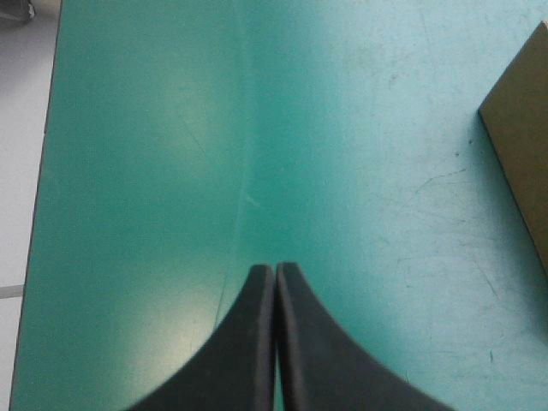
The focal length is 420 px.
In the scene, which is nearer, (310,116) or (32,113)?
(310,116)

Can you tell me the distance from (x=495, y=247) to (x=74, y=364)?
323mm

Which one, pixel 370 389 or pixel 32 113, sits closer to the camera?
pixel 370 389

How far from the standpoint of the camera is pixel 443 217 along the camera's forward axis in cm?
30.6

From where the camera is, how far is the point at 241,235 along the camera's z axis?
1.091 feet

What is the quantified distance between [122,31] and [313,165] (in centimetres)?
23.7

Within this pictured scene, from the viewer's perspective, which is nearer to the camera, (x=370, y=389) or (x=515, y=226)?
(x=370, y=389)

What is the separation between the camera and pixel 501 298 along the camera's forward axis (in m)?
0.284

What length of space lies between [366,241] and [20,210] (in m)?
0.326

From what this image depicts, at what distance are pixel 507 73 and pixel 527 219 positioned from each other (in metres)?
0.099

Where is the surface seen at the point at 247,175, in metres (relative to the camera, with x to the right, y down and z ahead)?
(-0.019, -0.007, 0.346)

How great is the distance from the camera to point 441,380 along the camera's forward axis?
0.278 m

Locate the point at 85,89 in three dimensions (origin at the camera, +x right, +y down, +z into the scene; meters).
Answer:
(-0.176, -0.090, 0.405)

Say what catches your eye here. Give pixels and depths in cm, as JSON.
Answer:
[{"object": "box", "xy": [522, 128], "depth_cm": 27.3}]

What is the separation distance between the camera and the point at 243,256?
328mm

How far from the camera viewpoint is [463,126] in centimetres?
32.1

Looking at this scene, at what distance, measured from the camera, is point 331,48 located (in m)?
0.363

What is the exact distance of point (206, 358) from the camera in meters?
0.073
